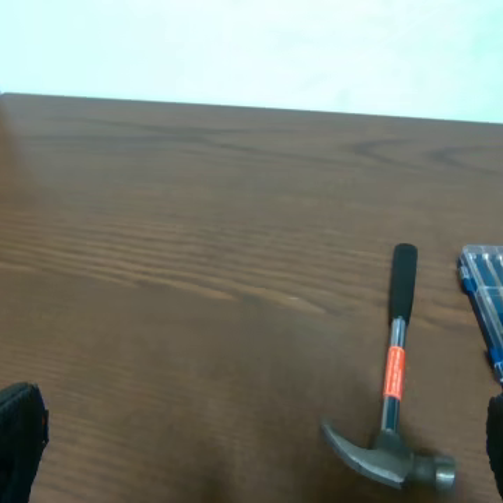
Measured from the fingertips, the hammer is 14 centimeters away.
